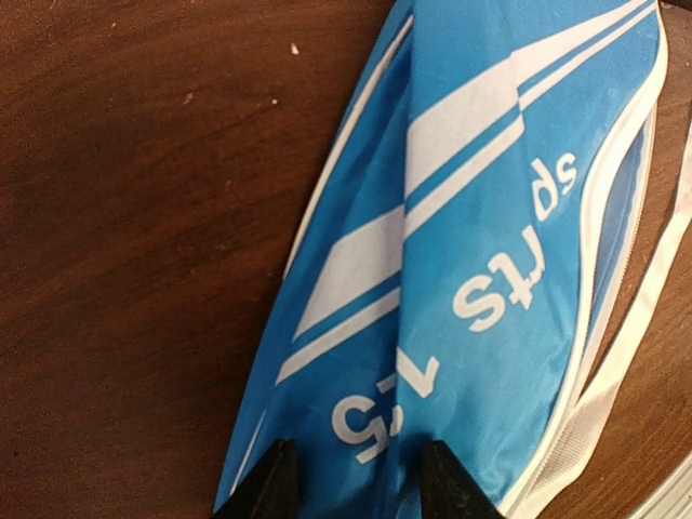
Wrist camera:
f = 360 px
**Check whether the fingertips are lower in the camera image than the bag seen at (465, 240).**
Yes.

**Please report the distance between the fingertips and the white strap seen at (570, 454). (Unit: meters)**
Around 0.112 m.

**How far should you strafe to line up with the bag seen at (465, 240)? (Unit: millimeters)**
Right by 32 mm.

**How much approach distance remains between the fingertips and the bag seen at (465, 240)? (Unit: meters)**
Around 0.038 m.

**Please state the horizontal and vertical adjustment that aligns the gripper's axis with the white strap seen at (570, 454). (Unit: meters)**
Right by 0.098 m / down by 0.046 m.

